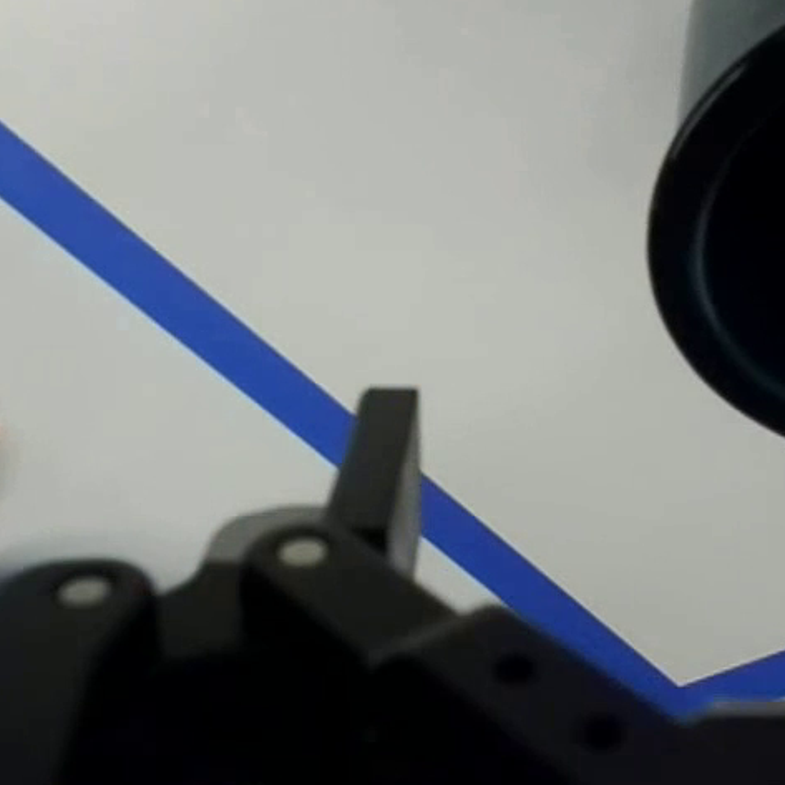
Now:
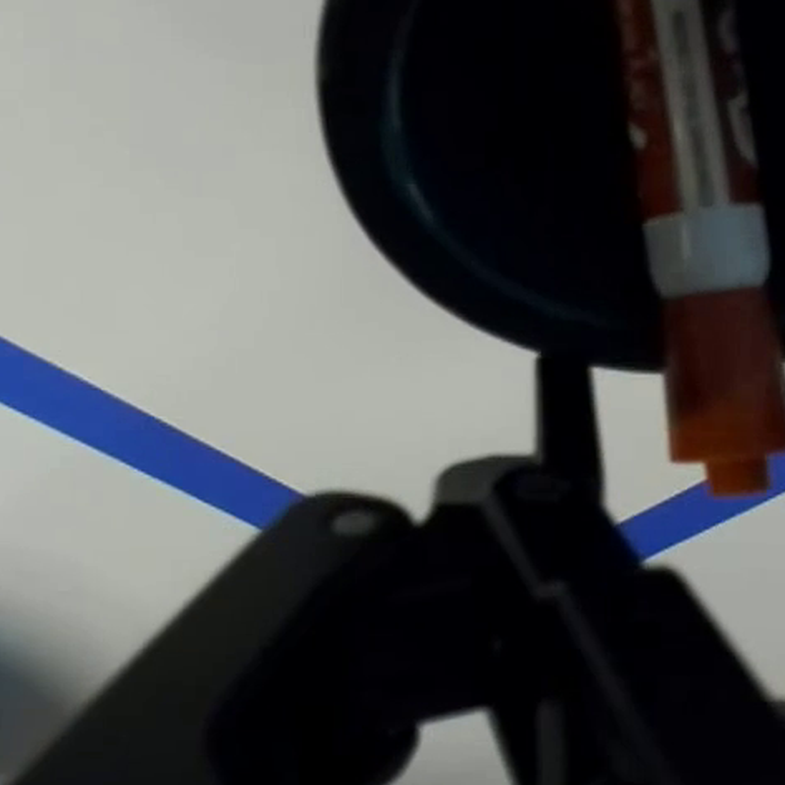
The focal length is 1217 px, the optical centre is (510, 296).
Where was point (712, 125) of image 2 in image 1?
out of view
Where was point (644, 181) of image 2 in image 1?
out of view
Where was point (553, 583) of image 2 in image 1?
on the gripper
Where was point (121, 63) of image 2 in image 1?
[465, 183]
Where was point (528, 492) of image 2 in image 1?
on the gripper
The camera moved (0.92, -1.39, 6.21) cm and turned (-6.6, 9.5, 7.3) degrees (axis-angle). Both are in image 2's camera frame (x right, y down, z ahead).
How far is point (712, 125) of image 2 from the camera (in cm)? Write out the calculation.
Same point in image 1: out of view, so can't triangulate
Estimated depth ≈ 17.2 cm
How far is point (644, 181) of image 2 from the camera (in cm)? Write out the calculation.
Same point in image 1: out of view, so can't triangulate
Estimated depth ≈ 17.6 cm
